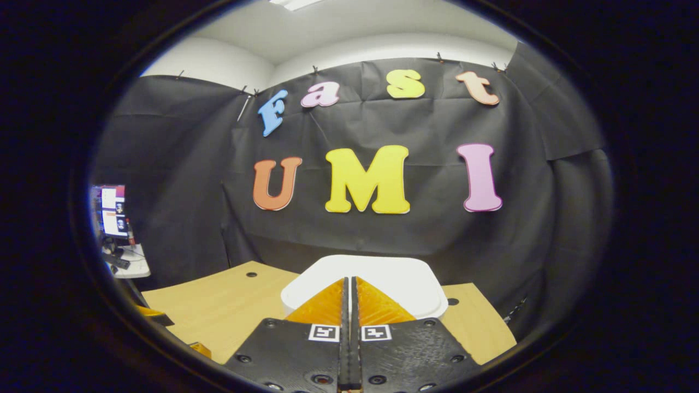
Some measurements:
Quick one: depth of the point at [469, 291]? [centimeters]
approx. 49.3cm
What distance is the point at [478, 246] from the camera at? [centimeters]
approx. 52.6cm
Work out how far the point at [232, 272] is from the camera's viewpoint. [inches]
approx. 26.3in
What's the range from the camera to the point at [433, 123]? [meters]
approx. 0.615m
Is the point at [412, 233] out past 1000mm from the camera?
nope
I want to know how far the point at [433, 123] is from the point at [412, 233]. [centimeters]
approx. 53.4cm
